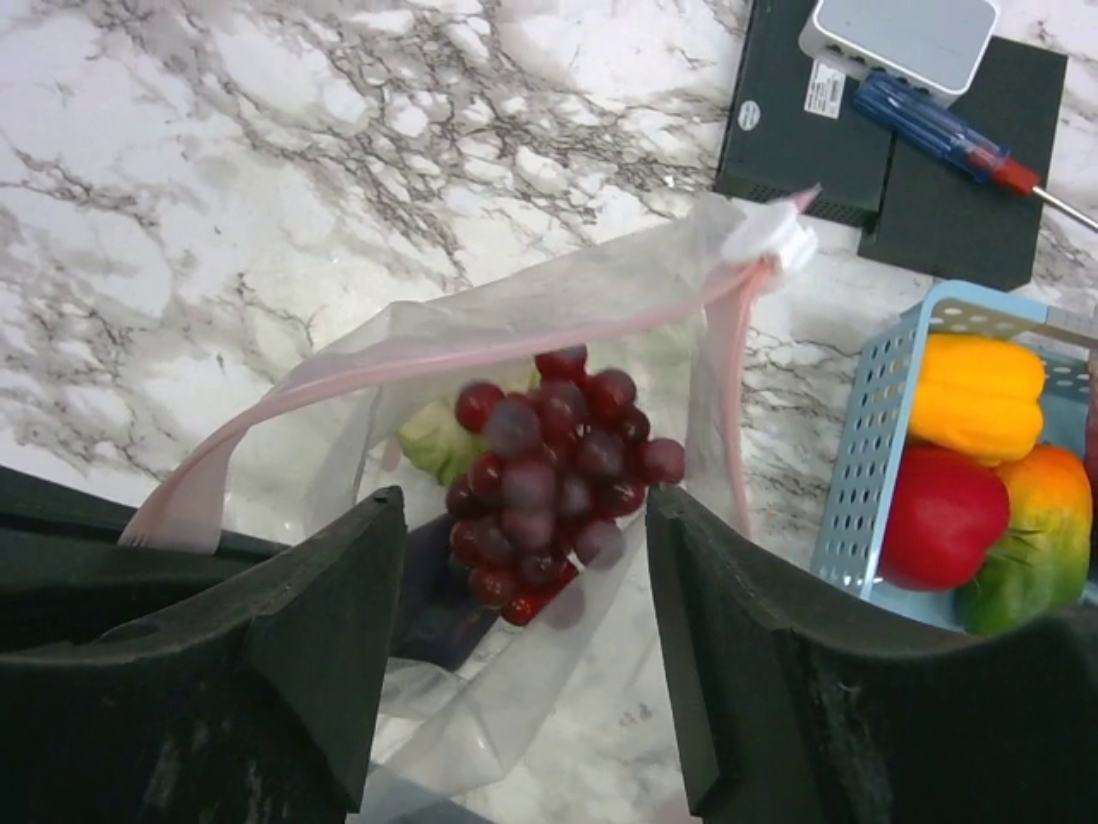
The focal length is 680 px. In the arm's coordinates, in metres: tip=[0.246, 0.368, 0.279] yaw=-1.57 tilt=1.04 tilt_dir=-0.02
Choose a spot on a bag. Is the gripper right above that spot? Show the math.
Bag: pixel (340, 412)
Where the gripper would land: (533, 516)
Offset right in the image ≈ -0.119 m
Offset up in the image ≈ 0.069 m
Image right, in the arm's axes = (cos(yaw), sin(yaw)) = (cos(-1.57), sin(-1.57)) = (0.001, -1.000)
Image up, in the arm's axes = (-sin(yaw), cos(yaw)) = (1.000, 0.001)
Move = offset right · image right + offset up · image up = -0.119 · (0.001, -1.000) + 0.069 · (1.000, 0.001) = (0.069, 0.119) m
New position = tip + move = (0.246, 0.368) + (0.069, 0.119) = (0.315, 0.487) m
Distance to move = √(0.069² + 0.119²) = 0.138 m
Lined up (within 0.02 m)? 0.138 ≥ 0.02, so no
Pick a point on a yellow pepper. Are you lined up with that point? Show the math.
Yellow pepper: pixel (982, 385)
Where the gripper would land: (533, 516)
Offset right in the image ≈ 0.240 m
Offset up in the image ≈ 0.068 m
Image right, in the arm's axes = (cos(yaw), sin(yaw)) = (cos(-1.57), sin(-1.57)) = (0.001, -1.000)
Image up, in the arm's axes = (-sin(yaw), cos(yaw)) = (1.000, 0.001)
Move = offset right · image right + offset up · image up = 0.240 · (0.001, -1.000) + 0.068 · (1.000, 0.001) = (0.068, -0.240) m
New position = tip + move = (0.246, 0.368) + (0.068, -0.240) = (0.314, 0.128) m
Distance to move = √(0.068² + (-0.240)²) = 0.249 m
Lined up (within 0.02 m)? 0.249 ≥ 0.02, so no
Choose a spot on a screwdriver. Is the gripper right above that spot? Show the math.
Screwdriver: pixel (886, 98)
Where the gripper would land: (533, 516)
Offset right in the image ≈ 0.217 m
Offset up in the image ≈ 0.252 m
Image right, in the arm's axes = (cos(yaw), sin(yaw)) = (cos(-1.57), sin(-1.57)) = (0.001, -1.000)
Image up, in the arm's axes = (-sin(yaw), cos(yaw)) = (1.000, 0.001)
Move = offset right · image right + offset up · image up = 0.217 · (0.001, -1.000) + 0.252 · (1.000, 0.001) = (0.252, -0.217) m
New position = tip + move = (0.246, 0.368) + (0.252, -0.217) = (0.498, 0.151) m
Distance to move = √(0.252² + (-0.217)²) = 0.333 m
Lined up (within 0.02 m)? 0.333 ≥ 0.02, so no
